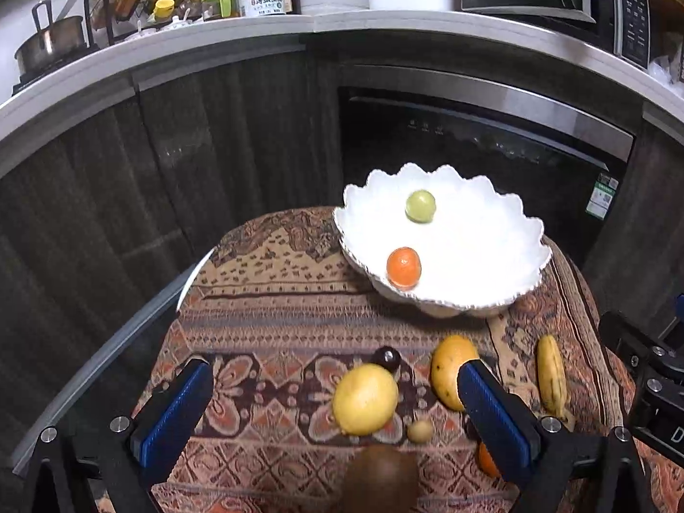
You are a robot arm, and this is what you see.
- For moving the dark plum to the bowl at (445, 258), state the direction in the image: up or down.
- up
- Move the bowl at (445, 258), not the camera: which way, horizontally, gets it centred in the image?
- left
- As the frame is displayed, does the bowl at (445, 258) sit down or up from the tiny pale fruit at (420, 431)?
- up
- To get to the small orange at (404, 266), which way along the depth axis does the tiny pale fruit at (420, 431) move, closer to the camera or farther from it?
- farther
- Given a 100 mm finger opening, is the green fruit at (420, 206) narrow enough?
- yep
